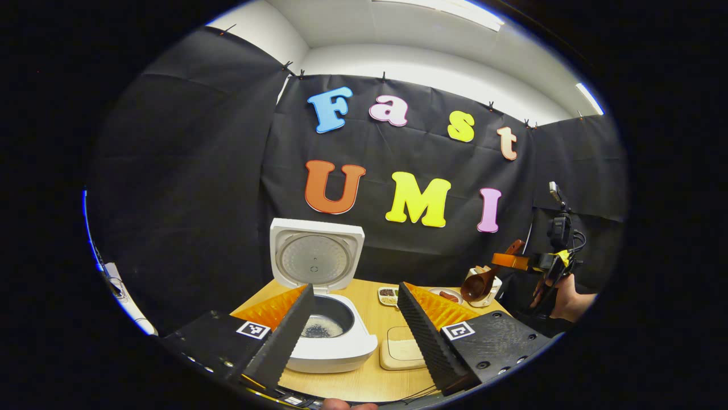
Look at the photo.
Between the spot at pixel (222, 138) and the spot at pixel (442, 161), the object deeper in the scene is the spot at pixel (442, 161).
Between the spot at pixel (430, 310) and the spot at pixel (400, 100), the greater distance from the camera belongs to the spot at pixel (400, 100).
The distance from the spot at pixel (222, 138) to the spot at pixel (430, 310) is ninety-nine centimetres.
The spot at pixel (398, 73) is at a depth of eighty-nine centimetres.
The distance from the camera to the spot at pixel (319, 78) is ninety centimetres.
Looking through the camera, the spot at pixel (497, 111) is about eighty-three centimetres away.
